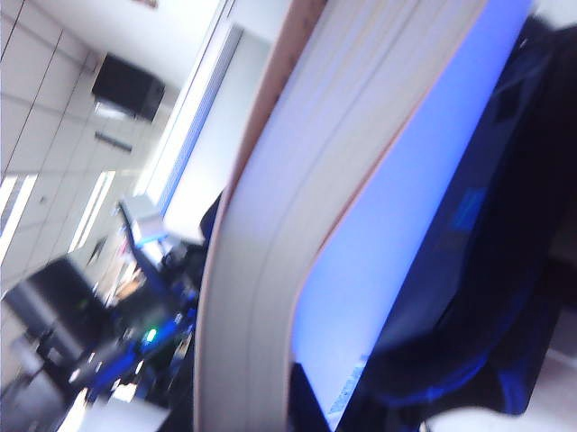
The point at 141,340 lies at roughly 14.2 in from the camera.
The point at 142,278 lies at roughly 14.5 in from the camera.
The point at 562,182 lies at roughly 10.2 in from the camera.
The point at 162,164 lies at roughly 26.2 in from the camera.
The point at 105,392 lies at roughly 14.4 in from the camera.
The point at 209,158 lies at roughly 27.3 in from the camera.
